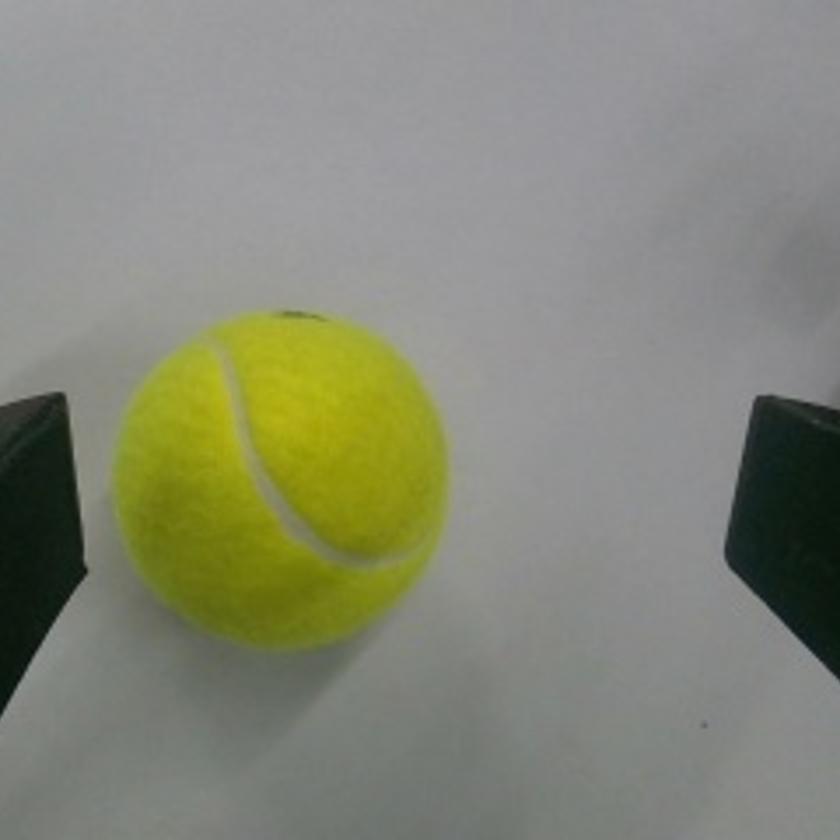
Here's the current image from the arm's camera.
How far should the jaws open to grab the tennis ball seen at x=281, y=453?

6.1 cm

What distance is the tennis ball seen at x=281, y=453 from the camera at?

12.5 cm

